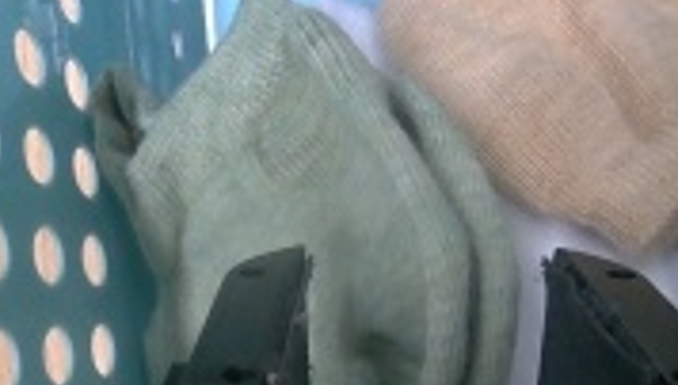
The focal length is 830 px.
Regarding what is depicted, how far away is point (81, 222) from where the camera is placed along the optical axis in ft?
0.42

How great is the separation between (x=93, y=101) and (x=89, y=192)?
0.055 ft

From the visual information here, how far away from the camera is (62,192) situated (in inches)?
5.01

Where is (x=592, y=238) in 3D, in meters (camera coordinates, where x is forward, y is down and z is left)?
(0.128, 0.007, -0.039)

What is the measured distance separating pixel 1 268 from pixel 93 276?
2.4cm

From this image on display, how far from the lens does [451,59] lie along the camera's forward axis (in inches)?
5.34

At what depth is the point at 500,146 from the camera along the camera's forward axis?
128 millimetres

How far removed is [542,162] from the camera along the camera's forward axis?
0.13m

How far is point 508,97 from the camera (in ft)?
0.43

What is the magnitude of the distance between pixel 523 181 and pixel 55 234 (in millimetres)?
71

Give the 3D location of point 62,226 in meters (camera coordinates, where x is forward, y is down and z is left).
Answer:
(0.126, 0.005, 0.042)

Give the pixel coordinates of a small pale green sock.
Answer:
(340, 264)

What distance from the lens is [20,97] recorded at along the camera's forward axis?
0.12 meters

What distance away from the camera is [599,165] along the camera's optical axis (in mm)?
124
